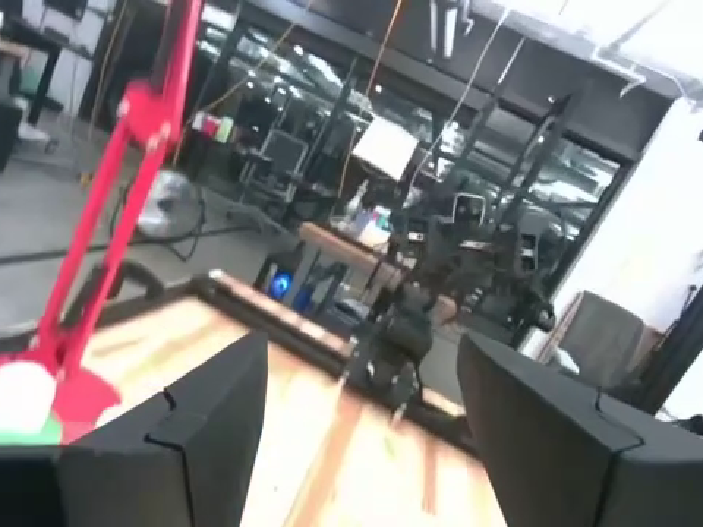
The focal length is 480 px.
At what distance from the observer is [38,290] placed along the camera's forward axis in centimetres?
217.1

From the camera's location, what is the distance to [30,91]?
4029mm

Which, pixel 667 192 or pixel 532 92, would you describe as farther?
pixel 532 92

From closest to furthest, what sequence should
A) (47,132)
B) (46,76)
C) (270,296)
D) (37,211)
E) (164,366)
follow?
(164,366)
(270,296)
(37,211)
(46,76)
(47,132)

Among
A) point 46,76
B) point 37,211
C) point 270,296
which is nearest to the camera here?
point 270,296

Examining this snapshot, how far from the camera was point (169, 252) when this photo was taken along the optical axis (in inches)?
135.86

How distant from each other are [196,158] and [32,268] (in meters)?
2.848

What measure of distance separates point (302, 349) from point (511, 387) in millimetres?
762

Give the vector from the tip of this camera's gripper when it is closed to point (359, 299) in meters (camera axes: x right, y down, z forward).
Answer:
(0.049, 0.251, 3.478)

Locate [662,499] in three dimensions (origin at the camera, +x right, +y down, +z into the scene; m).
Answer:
(0.034, 0.026, 0.053)

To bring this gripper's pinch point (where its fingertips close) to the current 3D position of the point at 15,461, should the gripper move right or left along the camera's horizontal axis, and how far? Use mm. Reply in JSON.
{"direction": "left", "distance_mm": 29}

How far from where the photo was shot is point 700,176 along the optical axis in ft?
13.788

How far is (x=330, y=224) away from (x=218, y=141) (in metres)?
2.685

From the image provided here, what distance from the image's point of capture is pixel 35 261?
7.888 ft

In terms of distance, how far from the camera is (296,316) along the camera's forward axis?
3.268 ft

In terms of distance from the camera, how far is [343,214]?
7.917 ft

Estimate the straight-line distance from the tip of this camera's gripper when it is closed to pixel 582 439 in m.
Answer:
0.052

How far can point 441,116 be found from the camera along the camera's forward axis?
478.5 centimetres

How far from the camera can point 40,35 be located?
11.939ft

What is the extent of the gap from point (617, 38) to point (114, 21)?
4.600 metres

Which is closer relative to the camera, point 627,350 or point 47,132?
point 627,350

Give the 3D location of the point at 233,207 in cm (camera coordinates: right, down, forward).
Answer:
(-129.7, -61.5, 513.9)

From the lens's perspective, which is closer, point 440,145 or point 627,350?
point 627,350

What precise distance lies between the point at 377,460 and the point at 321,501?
14.5cm

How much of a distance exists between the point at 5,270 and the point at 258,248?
102.55 inches

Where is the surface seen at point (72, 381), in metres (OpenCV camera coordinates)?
(-0.274, 0.116, 0.448)

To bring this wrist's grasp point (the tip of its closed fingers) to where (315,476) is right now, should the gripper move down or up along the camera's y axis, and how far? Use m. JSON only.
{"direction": "down", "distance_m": 0.227}
